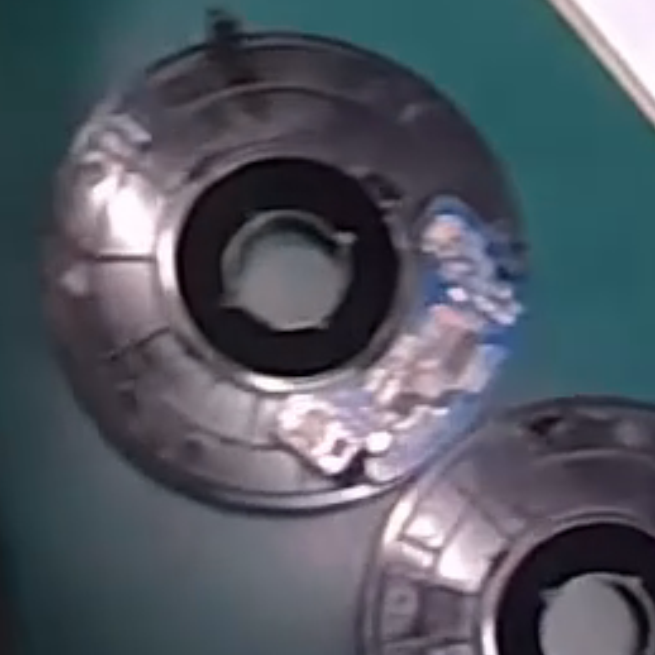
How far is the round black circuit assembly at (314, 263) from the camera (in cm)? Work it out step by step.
Opposite edges: (286, 32), (286, 512)
Actual size ≈ 10.5 cm
Apparent size = 512 − 32 = 480 px
Focal length ≈ 1480 px
Distance = focal length × actual size / apparent size = 1480 × 10.5 / 480 = 32.4 cm
